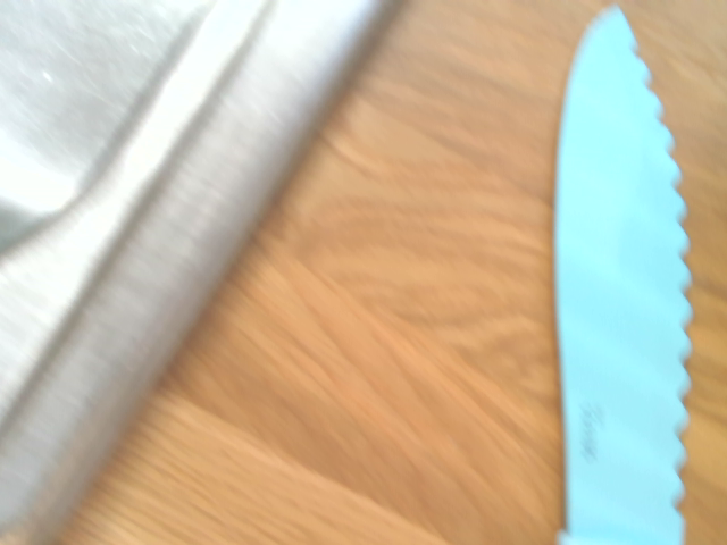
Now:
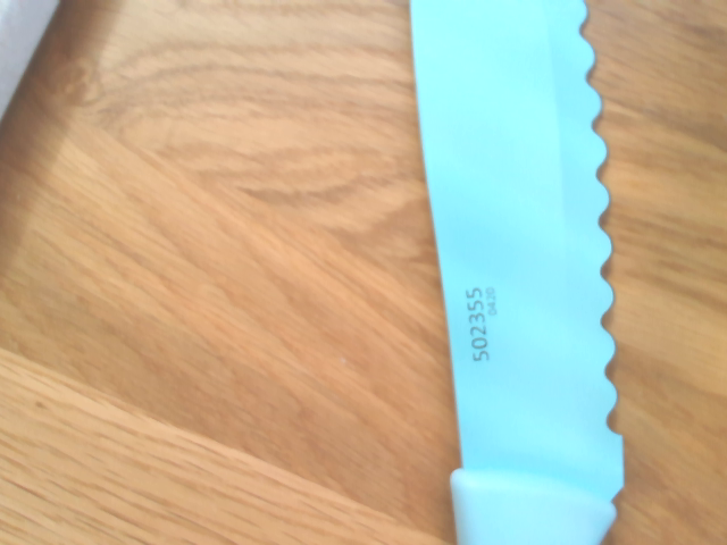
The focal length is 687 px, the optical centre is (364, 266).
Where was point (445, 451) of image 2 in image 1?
[521, 515]
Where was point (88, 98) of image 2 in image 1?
[287, 232]
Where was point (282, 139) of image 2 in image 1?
[426, 277]
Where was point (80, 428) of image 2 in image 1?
[255, 472]
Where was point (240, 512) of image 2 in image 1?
[364, 543]
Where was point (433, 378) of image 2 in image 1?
[515, 463]
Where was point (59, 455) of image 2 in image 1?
[239, 490]
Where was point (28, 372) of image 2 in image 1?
[222, 429]
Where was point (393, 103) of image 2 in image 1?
[511, 260]
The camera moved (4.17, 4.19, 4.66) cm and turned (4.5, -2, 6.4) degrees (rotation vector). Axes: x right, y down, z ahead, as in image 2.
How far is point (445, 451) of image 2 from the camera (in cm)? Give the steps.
Match in image 1: (521, 515)
Lens distortion: small
With the camera's turn undone = (521, 515) rotated by (-4.5, 2, -6.4) degrees = (583, 559)
Disparity in x = 583 - 445 = 138 px
Pixels from centre = 583 - 364 = 219 px
Depth = (focal length * move right - pixels from centre * move ahead) / disparity = (687 * 4.17 - 219 * 4.66) / 138 = (2864.79 - 1020.54) / 138 = 1844.25 / 138 = 13.4 cm
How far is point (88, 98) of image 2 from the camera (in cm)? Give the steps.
Match in image 1: (287, 232)
Lens distortion: small
With the camera's turn undone = (287, 232) rotated by (-4.5, 2, -6.4) degrees = (311, 293)
Disparity in x = 311 - 88 = 223 px
Pixels from centre = 311 - 364 = -53 px
Depth = (focal length * move right - pixels from centre * move ahead) / disparity = (687 * 4.17 - (-53) * 4.66) / 223 = (2864.79 - (-246.98)) / 223 = 3111.77 / 223 = 14.0 cm
